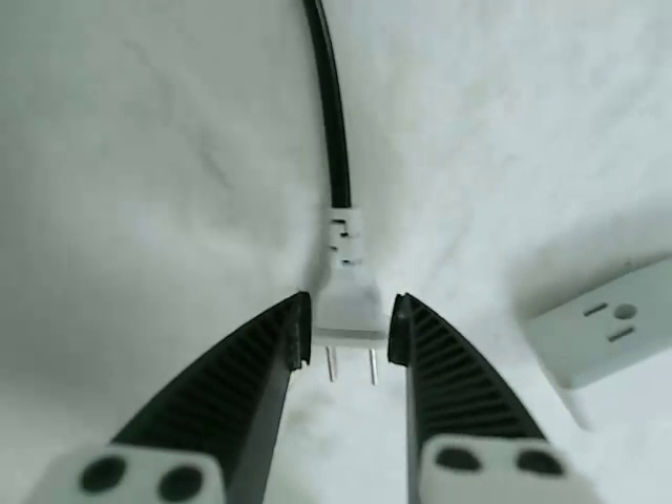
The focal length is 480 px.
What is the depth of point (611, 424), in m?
0.120
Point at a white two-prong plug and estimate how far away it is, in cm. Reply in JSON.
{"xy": [349, 319], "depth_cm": 13.1}
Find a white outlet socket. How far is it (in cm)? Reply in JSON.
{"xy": [601, 345], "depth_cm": 12.0}
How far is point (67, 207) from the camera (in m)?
0.132
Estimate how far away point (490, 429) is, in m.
0.082
